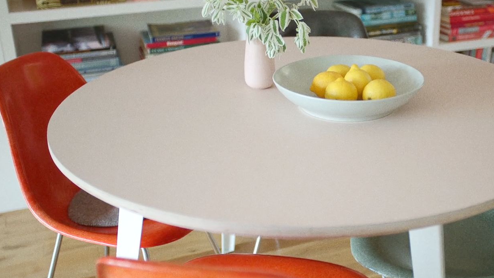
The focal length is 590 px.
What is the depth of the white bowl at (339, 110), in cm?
144.9
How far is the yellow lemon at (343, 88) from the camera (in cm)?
133.4
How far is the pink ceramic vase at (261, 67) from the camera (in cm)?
152.5
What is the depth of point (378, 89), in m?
1.324
